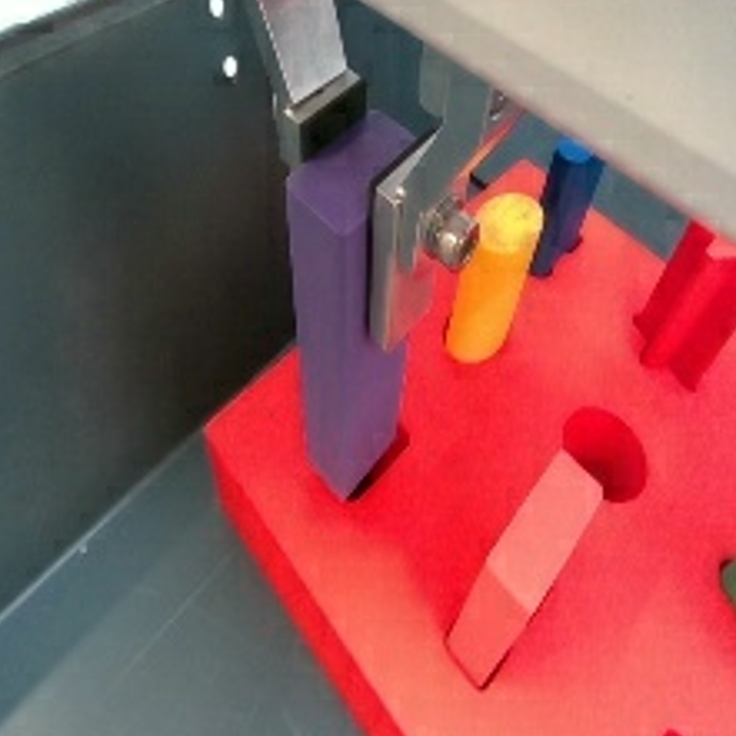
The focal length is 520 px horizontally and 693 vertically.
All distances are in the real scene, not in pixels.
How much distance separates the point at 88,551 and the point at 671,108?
0.25 meters

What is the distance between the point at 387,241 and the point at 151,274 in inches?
5.80

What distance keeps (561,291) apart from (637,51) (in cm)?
21.6

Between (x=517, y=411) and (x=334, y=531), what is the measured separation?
9.1cm

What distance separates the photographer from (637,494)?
21.9 cm

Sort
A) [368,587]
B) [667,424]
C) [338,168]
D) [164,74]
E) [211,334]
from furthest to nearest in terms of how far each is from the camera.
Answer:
[211,334] > [667,424] > [164,74] > [368,587] > [338,168]

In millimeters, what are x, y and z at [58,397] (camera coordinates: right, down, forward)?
(-130, 9, 209)

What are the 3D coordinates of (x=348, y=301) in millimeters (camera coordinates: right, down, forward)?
(-5, -13, 133)

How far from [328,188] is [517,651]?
0.13 metres

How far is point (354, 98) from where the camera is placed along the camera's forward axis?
133 millimetres

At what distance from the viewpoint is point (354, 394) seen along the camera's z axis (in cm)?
16.3

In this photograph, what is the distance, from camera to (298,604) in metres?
0.20

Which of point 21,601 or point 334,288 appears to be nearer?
point 334,288

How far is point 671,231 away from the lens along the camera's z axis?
0.33 m

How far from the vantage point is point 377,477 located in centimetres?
20.9

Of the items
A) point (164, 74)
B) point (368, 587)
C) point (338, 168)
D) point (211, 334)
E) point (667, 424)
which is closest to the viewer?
point (338, 168)

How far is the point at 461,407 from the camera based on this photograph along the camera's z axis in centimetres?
22.8

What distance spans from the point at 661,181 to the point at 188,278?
213 millimetres

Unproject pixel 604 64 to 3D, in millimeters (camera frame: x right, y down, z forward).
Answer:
(29, -28, 66)

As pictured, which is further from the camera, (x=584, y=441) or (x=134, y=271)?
(x=584, y=441)

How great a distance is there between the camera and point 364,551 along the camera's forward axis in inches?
7.57

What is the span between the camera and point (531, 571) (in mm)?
139

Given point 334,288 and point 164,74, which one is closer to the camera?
point 334,288
